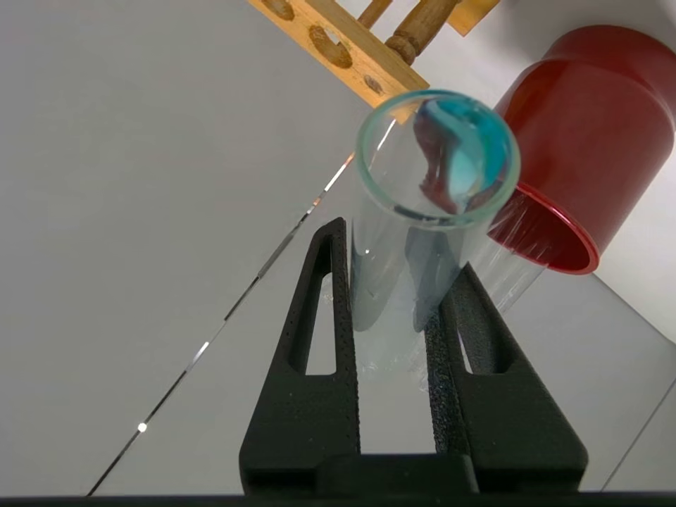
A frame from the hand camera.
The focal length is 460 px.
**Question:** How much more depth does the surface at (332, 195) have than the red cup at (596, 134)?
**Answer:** approx. 21.7 cm

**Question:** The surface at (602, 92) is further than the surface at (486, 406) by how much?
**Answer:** approx. 11.0 cm

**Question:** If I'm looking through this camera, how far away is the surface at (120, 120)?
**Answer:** approx. 36.4 cm

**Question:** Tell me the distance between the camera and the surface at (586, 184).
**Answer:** approx. 17.8 cm

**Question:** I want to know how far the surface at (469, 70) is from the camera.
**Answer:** approx. 29.4 cm

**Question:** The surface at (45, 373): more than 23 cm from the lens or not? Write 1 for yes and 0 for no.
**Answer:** 1

